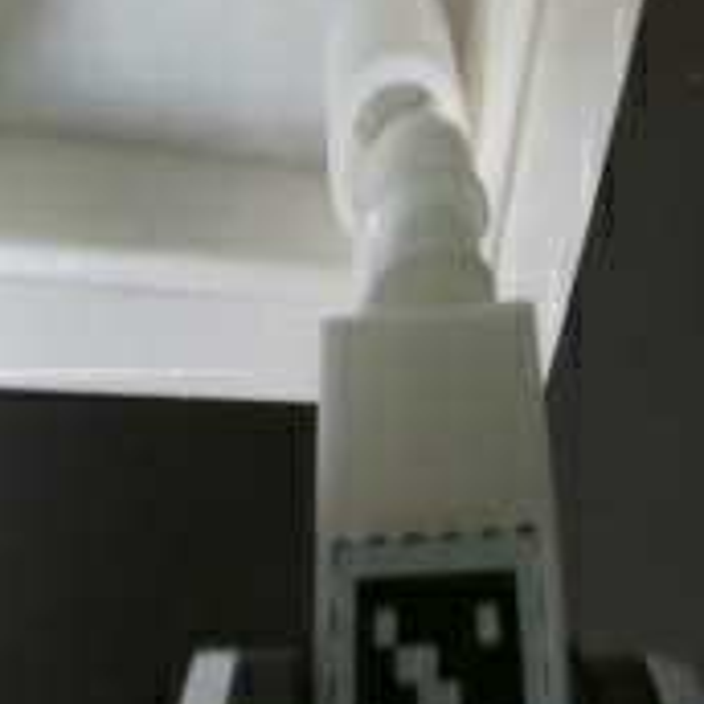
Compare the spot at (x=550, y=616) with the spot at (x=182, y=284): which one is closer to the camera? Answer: The spot at (x=550, y=616).
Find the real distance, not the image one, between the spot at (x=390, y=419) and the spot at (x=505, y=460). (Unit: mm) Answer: 15 mm.
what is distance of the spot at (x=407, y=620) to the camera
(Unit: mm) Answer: 77 mm.
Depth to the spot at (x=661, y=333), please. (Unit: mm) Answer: 209 mm.
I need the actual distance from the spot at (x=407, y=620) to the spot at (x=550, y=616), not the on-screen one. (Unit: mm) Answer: 17 mm.
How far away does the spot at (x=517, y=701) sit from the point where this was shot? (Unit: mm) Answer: 74 mm.
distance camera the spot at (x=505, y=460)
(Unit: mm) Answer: 80 mm.
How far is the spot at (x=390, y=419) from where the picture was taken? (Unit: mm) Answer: 83 mm.
